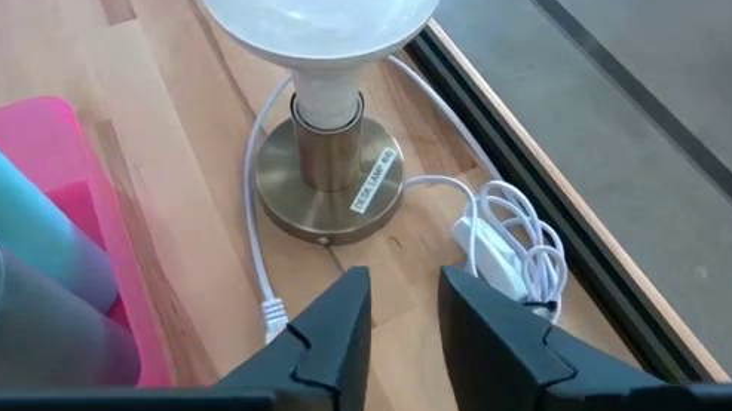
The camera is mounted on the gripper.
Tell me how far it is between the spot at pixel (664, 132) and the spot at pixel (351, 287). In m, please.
About 1.695 metres.

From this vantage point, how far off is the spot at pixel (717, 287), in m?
About 1.239 metres.

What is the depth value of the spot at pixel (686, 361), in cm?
About 26.4 centimetres.

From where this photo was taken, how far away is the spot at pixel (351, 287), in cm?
About 9.1 centimetres.

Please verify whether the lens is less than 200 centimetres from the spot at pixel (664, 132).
Yes.

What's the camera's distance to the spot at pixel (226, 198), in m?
About 0.321 metres.

